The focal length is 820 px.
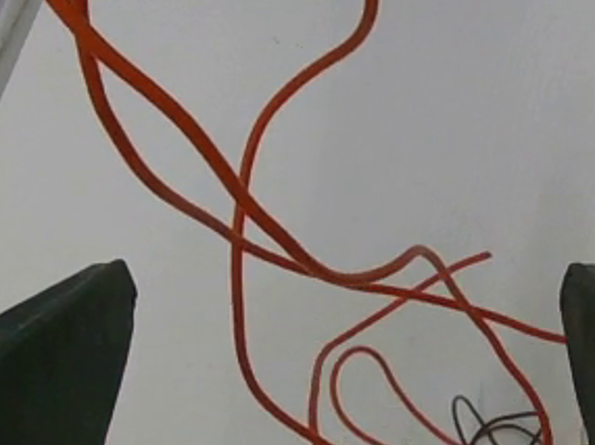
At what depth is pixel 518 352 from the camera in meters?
0.349

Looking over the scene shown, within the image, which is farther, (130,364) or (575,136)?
(130,364)

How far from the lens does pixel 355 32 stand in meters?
0.432

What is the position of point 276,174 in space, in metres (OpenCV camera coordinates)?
(-0.010, -0.026, 0.434)

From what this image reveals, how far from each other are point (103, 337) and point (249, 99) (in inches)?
13.17

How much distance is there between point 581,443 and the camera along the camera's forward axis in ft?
1.066

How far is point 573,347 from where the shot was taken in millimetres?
135

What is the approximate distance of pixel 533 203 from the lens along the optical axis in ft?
1.201

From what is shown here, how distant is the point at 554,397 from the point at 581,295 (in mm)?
226

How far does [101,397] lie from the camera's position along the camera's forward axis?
0.133m

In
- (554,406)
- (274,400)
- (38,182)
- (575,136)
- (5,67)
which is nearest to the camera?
(554,406)

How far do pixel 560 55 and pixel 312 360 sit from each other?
7.42 inches

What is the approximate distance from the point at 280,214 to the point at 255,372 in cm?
8.1

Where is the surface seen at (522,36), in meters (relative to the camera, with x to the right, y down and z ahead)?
(0.112, -0.092, 0.393)

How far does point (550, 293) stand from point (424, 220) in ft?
0.229

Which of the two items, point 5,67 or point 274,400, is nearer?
point 274,400

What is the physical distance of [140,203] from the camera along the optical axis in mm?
469

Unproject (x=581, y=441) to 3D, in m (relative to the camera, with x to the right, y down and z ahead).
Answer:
(0.115, 0.089, 0.325)

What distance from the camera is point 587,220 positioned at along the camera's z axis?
0.352 meters

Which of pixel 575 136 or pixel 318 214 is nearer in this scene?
pixel 575 136

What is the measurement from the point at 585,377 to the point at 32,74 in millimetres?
483

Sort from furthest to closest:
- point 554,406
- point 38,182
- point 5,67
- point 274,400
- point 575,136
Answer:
point 5,67, point 38,182, point 274,400, point 575,136, point 554,406

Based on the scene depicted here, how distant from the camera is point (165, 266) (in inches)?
17.61
